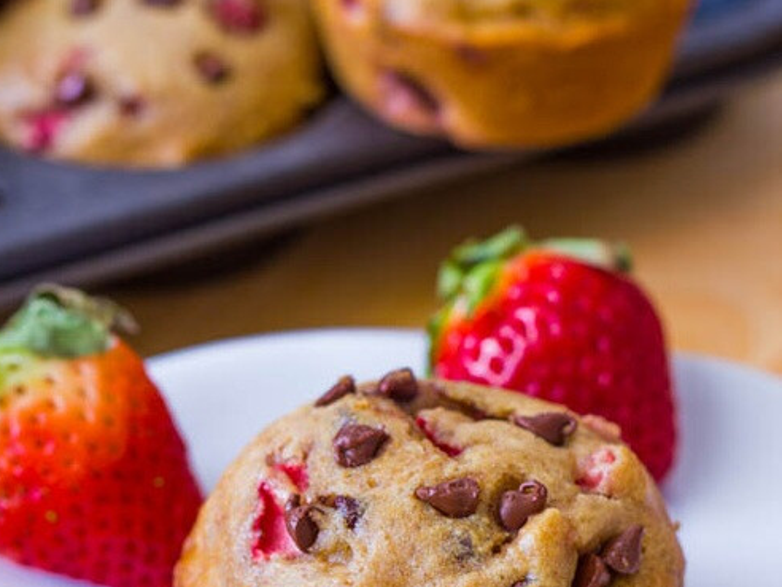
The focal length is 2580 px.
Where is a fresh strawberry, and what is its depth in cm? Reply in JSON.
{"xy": [558, 333], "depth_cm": 40.5}
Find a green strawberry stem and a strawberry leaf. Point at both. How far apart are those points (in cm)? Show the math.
Green strawberry stem: pixel (491, 263), depth ≈ 40.9 cm
Strawberry leaf: pixel (590, 252), depth ≈ 41.9 cm
Difference across the image ≈ 1.7 cm
Depth difference = 41.9 - 40.9 = 1.0 cm
Straight-line distance = sqrt(difference across the image^2 + depth difference^2) = sqrt(1.7^2 + 1.0^2) = 2.0 cm
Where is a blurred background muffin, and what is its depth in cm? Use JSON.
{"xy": [143, 53], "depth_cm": 50.0}
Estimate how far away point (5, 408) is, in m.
0.39
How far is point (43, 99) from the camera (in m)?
0.50
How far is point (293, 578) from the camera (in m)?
0.35
